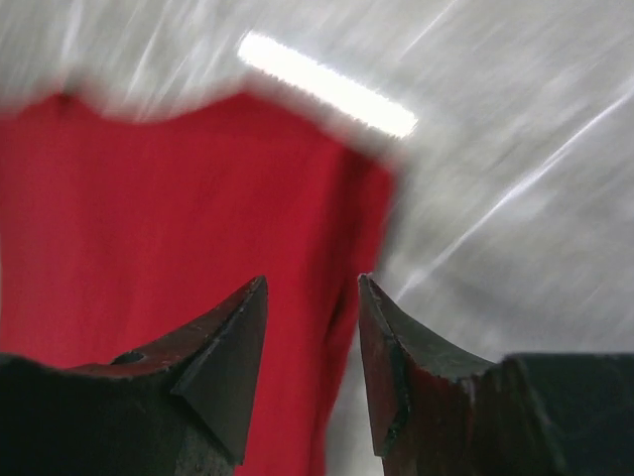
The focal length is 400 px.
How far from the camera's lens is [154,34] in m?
0.222

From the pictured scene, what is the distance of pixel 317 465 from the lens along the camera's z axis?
21.9cm

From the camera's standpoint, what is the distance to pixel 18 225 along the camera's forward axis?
0.272 meters

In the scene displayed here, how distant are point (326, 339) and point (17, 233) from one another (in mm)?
230

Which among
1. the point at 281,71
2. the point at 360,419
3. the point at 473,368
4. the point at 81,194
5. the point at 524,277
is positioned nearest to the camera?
the point at 473,368

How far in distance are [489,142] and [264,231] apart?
0.371ft

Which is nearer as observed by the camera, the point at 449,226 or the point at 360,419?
the point at 449,226

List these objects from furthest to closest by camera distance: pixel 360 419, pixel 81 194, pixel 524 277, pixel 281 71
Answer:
pixel 81 194
pixel 360 419
pixel 281 71
pixel 524 277

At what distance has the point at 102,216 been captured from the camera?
0.243 metres

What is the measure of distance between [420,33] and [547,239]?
0.103m

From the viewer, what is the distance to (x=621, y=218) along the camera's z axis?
15.2 cm

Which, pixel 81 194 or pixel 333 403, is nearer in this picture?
pixel 333 403

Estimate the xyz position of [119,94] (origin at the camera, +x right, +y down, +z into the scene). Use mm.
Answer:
(-119, -87, 240)

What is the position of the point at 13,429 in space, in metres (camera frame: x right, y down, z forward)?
(-0.027, 0.017, 0.036)

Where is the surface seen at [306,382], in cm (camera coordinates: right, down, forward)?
(-0.5, 7.4, 20.2)

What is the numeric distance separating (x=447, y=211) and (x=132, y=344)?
205mm

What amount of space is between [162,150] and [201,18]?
0.073 meters

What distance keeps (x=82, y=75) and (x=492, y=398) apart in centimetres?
29.3

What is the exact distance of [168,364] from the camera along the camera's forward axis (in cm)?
7.0

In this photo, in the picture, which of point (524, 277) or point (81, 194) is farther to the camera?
point (81, 194)

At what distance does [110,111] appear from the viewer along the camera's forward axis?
246 mm

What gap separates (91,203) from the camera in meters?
0.244

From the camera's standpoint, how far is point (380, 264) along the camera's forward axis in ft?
0.640
